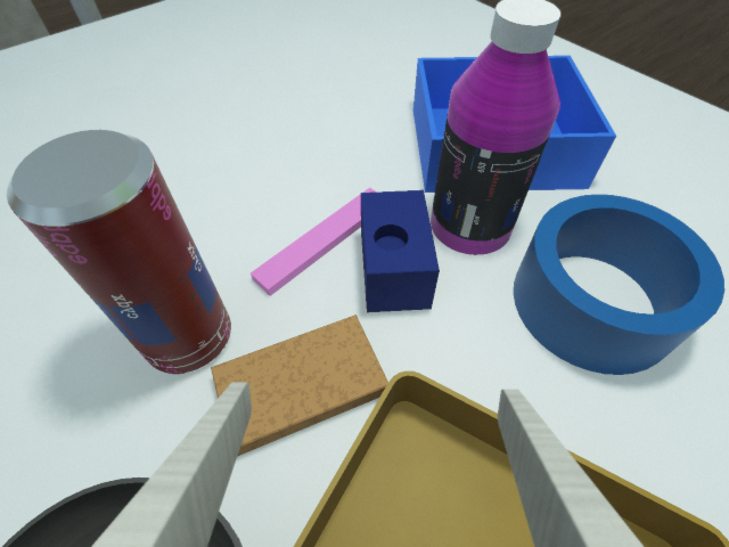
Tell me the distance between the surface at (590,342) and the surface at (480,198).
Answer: 0.10 meters
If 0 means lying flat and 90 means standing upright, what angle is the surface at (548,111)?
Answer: 60°
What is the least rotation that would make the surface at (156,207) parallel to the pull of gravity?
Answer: 0°
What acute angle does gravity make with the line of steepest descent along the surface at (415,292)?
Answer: 0°
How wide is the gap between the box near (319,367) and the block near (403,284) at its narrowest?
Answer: 0.01 meters
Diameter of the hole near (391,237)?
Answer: 0.02 meters
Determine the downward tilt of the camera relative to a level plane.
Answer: 53°
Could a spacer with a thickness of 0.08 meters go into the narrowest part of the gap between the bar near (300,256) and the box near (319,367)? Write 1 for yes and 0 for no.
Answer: 0
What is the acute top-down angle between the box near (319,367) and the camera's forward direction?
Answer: 68°
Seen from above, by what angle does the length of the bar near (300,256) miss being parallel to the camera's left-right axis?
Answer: 46°
